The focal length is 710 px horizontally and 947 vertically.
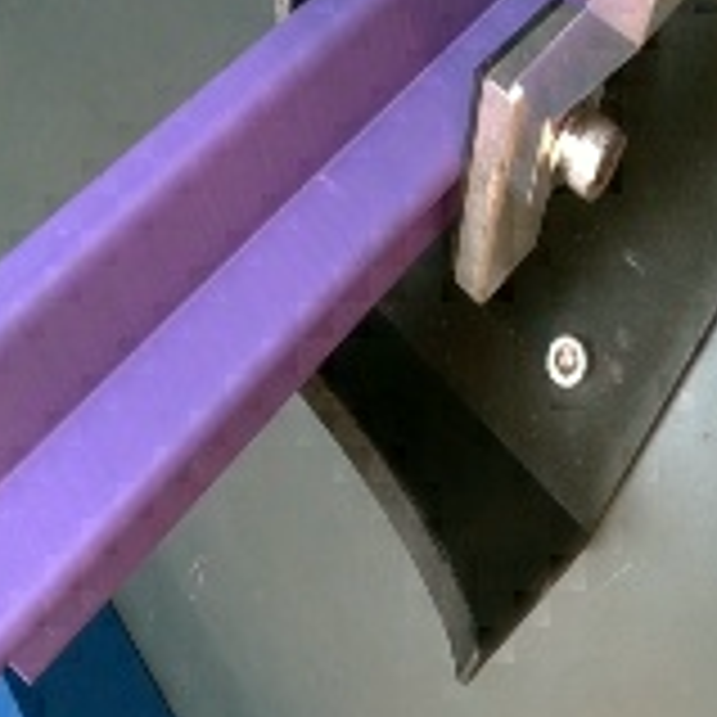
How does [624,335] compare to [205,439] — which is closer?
[205,439]

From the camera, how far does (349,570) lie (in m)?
0.227

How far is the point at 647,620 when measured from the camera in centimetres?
17.9

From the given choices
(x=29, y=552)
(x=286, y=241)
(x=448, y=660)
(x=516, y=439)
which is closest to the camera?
(x=29, y=552)

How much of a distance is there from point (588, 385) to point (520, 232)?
54 mm

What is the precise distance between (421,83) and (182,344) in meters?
0.064

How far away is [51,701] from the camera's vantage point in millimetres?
248

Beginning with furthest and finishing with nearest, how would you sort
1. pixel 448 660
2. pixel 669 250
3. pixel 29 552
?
pixel 448 660 → pixel 669 250 → pixel 29 552

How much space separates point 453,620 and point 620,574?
7.2 cm

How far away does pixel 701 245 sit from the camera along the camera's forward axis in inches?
6.36

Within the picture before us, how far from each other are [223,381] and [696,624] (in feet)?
0.413

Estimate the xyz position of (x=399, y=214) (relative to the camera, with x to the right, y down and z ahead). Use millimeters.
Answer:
(7, -20, 130)

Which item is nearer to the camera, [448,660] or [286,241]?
[286,241]

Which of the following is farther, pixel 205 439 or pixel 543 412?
pixel 543 412

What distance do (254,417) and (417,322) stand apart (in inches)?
3.42

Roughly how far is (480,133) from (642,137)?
0.222ft

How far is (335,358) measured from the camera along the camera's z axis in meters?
0.170

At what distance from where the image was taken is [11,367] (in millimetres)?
111

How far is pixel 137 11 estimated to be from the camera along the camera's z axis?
270 mm

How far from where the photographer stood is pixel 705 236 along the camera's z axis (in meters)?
0.161

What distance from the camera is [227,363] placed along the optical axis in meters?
0.120

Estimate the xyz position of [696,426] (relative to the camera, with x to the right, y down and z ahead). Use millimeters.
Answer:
(81, 12, 170)

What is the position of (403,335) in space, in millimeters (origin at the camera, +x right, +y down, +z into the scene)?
(13, -5, 204)
